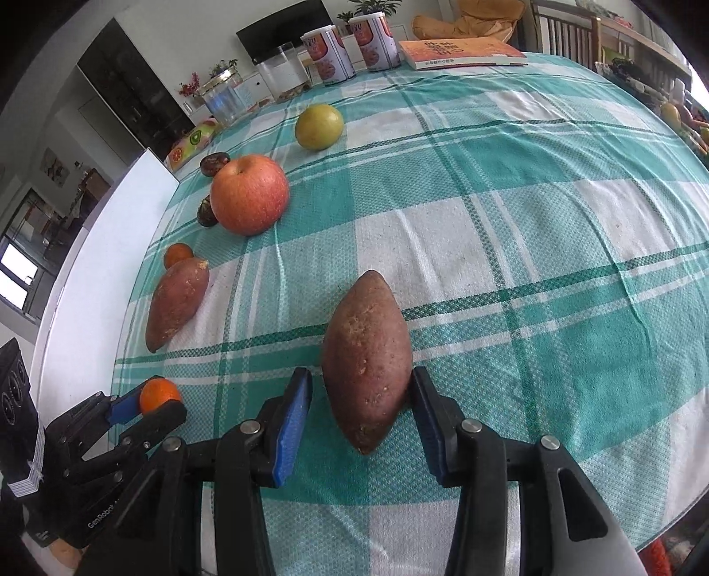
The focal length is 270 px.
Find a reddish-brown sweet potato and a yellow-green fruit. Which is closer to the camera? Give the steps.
Reddish-brown sweet potato: pixel (367, 360), depth ≈ 10.3 cm
Yellow-green fruit: pixel (319, 126), depth ≈ 21.9 cm
Comparison: 10.3 < 21.9
Closer: reddish-brown sweet potato
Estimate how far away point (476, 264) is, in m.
0.14
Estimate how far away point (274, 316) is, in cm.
16.8
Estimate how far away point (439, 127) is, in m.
0.21
